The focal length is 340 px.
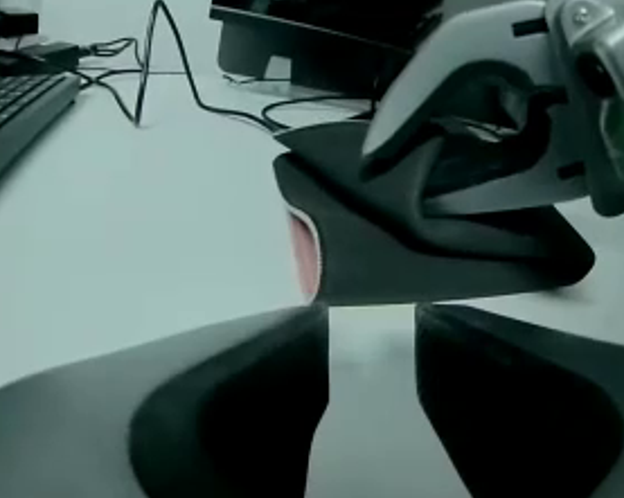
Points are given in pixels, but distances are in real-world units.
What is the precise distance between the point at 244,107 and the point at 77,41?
1.316ft

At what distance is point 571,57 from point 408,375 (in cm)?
15.5

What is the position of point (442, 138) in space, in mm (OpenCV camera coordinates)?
(70, -57, 167)

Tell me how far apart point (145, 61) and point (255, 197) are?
0.597 feet

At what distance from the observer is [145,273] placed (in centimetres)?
17.9

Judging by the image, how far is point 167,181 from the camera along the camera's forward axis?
249 millimetres

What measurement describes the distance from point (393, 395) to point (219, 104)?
0.370 metres

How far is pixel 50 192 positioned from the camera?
20.6 centimetres

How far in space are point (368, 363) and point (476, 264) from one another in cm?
10.0

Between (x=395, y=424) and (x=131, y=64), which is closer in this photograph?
(x=395, y=424)

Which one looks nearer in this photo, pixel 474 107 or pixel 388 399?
pixel 388 399

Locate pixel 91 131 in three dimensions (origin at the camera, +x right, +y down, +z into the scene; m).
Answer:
(-0.205, -0.094, 0.279)

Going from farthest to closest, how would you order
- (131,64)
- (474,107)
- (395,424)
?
(474,107)
(131,64)
(395,424)

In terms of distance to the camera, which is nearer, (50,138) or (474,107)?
(50,138)

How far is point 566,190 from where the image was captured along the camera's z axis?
133 mm

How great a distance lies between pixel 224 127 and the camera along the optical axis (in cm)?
34.5

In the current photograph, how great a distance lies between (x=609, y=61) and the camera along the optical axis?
7.2 cm

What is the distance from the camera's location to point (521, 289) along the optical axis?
21.3 cm

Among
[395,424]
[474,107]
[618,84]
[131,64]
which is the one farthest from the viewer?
[474,107]

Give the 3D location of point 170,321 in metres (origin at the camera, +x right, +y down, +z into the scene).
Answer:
(-0.065, 0.035, 0.162)

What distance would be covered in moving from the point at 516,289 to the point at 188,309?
7.86 inches

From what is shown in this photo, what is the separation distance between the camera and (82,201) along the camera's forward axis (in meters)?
0.208

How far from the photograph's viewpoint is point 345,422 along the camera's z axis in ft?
0.453
